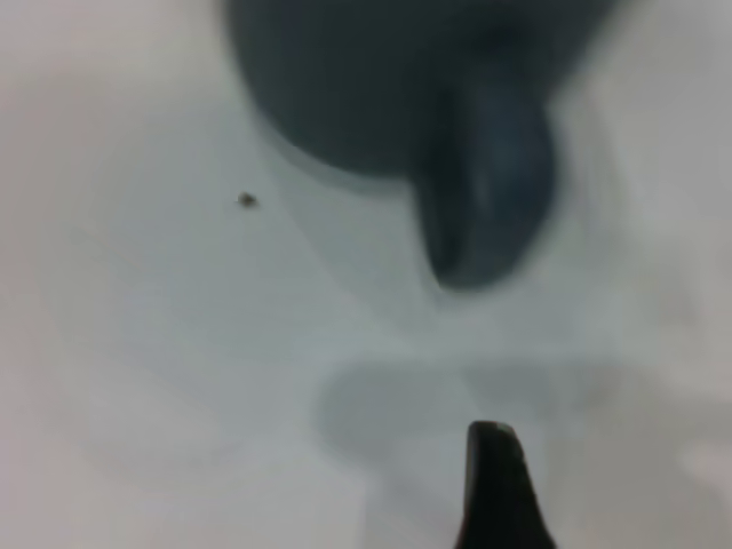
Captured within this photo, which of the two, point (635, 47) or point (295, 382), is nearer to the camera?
point (295, 382)

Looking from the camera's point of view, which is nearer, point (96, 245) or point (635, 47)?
point (96, 245)

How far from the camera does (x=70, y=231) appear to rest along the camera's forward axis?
0.629 ft

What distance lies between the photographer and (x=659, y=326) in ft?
0.657

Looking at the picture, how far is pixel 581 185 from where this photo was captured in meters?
0.205

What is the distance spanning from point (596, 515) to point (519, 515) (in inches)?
4.38

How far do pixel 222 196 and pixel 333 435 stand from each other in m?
0.073

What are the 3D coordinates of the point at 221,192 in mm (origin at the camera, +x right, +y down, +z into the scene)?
(-39, -25, 196)

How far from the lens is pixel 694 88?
0.214 metres

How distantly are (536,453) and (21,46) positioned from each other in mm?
184

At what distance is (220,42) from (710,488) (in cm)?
18.7

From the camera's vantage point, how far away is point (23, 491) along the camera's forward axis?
0.182 metres

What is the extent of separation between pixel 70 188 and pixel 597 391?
157 millimetres

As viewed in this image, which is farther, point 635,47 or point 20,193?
point 635,47

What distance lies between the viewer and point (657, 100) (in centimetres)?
21.2

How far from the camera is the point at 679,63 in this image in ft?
0.704

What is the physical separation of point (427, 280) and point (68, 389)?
101 millimetres

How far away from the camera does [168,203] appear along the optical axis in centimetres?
19.5

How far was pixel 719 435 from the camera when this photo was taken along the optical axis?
196 millimetres

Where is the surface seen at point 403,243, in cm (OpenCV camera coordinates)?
(1.2, -1.1, 19.8)

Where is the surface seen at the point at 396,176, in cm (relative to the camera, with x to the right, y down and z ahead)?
(1.0, -3.0, 19.8)
